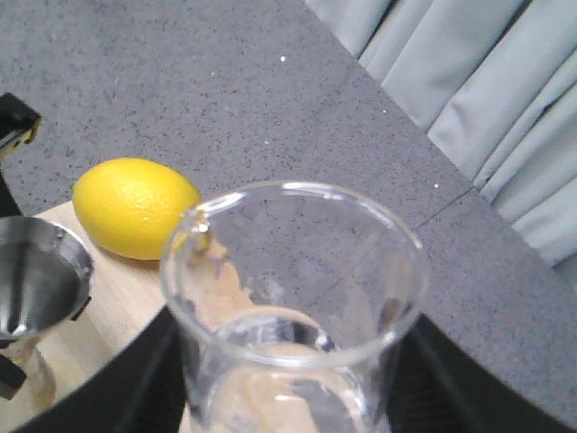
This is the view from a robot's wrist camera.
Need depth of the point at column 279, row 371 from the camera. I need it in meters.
Approx. 0.087 meters
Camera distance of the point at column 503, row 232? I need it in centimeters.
Approx. 54.7 centimeters
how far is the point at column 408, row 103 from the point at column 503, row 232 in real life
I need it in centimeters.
Approx. 17.8 centimeters
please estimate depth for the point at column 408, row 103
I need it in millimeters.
Approx. 588 millimeters
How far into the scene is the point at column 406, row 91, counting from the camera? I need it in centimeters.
Approx. 58.1 centimeters
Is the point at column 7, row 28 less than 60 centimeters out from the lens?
Yes
